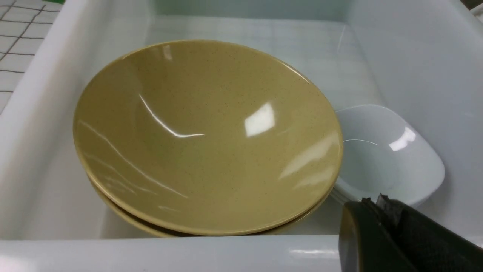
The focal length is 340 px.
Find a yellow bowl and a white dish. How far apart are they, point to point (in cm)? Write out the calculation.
Yellow bowl: pixel (208, 135), depth ≈ 36.3 cm
White dish: pixel (393, 166), depth ≈ 37.0 cm
Offset in the image plane ≈ 20.2 cm
Depth offset = 37.0 − 36.3 = 0.7 cm
Straight-line distance = √(offset in the image plane² + depth offset²) = √(20.2² + 0.7²) = 20.2 cm
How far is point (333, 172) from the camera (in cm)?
26.2
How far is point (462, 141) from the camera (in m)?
0.33
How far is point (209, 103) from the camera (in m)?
0.36
